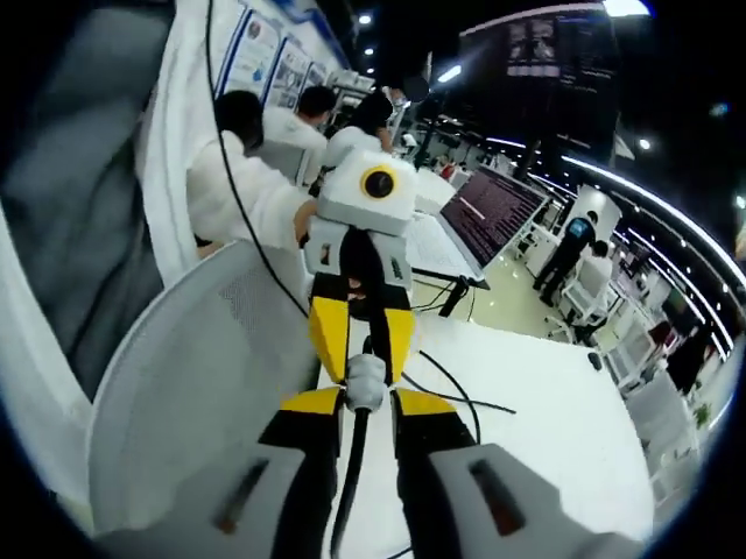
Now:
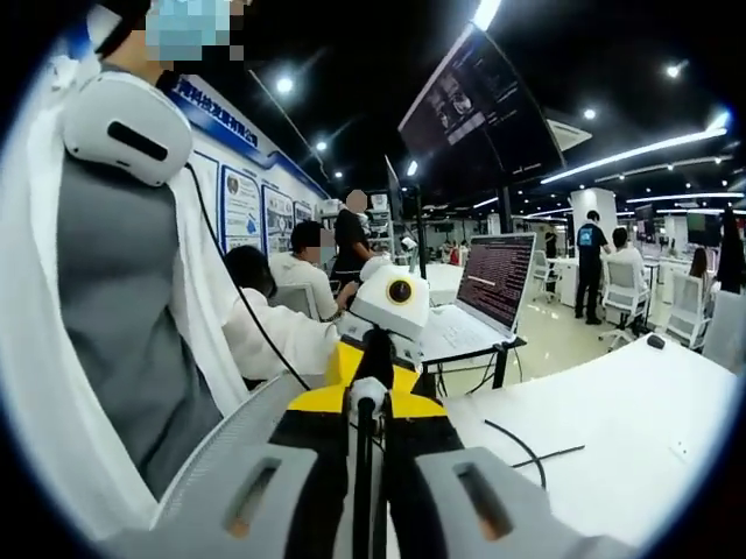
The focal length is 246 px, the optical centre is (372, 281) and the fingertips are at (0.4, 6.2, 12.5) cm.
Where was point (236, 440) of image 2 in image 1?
[175, 317]
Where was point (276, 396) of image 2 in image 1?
[230, 266]
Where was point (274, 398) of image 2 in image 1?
[227, 268]
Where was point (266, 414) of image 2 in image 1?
[214, 285]
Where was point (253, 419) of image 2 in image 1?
[198, 291]
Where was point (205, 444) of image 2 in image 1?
[142, 321]
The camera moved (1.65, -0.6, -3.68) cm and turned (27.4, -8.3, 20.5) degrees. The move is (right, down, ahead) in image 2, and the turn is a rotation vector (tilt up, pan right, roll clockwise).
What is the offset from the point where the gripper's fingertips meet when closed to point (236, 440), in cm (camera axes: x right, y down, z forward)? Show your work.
Same point in image 1: (175, 317)
Lens distortion: too large to triangulate
Depth by eye ≈ 16.6 cm
Right of the camera ≈ -12.6 cm
Down from the camera ≈ 14.8 cm
From the fingertips = (right, down, depth) - fingertips = (-12.6, 14.8, 16.6) - (0.4, 6.2, 12.5) = (-13.0, 8.6, 4.1) cm
Between the fingers? no
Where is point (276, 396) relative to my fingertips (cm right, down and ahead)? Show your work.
Same point in image 1: (230, 266)
Lens distortion: too large to triangulate
Depth by eye ≈ 24.7 cm
Right of the camera ≈ -11.0 cm
Down from the camera ≈ 13.4 cm
From the fingertips = (right, down, depth) - fingertips = (-11.0, 13.4, 24.7) - (0.4, 6.2, 12.5) = (-11.4, 7.2, 12.2) cm
Between the fingers? no
